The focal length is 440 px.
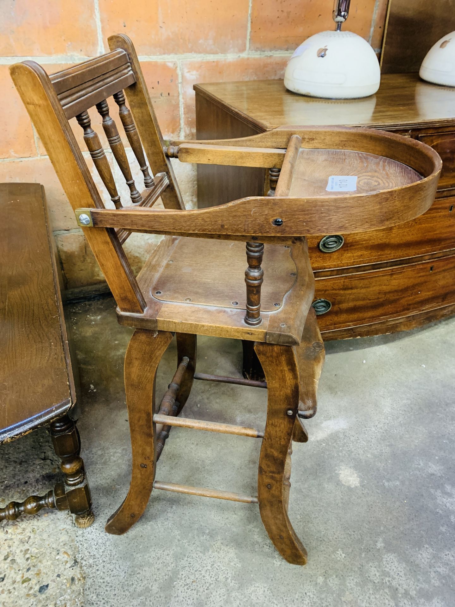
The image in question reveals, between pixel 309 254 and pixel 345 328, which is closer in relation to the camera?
pixel 309 254

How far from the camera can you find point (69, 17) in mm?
1713

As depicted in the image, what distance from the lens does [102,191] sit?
6.85 ft

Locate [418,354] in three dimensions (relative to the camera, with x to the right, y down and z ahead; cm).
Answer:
(89, 24, 206)

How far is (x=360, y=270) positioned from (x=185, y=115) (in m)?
1.08

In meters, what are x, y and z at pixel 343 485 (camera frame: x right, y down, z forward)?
(0.39, 0.61, 1.47)

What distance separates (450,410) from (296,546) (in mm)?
933

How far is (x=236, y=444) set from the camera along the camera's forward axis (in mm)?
1615

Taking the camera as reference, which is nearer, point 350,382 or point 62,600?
point 62,600

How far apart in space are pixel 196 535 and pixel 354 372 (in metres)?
0.98

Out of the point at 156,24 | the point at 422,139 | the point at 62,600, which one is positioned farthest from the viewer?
the point at 156,24

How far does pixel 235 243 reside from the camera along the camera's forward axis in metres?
1.28

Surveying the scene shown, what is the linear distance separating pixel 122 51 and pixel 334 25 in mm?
1445

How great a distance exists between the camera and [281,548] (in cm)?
123

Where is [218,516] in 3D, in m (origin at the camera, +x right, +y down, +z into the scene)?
(-0.03, 0.67, 1.38)

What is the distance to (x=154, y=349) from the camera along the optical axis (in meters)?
1.02

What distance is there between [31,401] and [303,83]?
1.43 meters

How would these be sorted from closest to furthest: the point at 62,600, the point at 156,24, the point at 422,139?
the point at 62,600 < the point at 422,139 < the point at 156,24

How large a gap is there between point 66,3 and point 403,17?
59.1 inches

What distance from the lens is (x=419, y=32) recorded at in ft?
6.91

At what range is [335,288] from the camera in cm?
168

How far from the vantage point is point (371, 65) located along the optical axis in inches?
63.3

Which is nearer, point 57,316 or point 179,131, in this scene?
point 57,316
